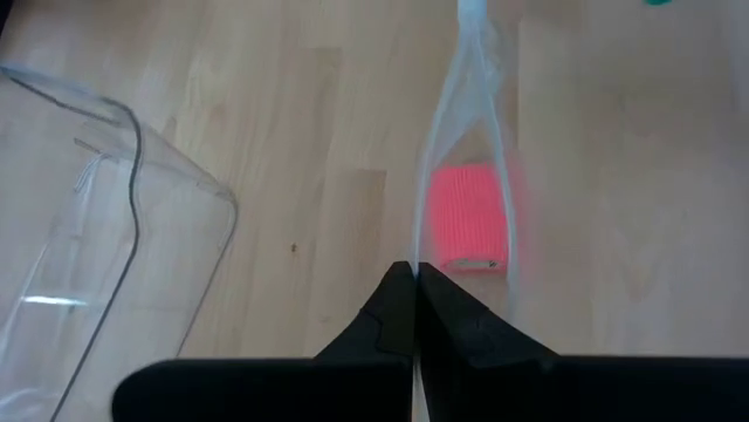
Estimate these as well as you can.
### Locate the pink roll with one point.
(469, 217)

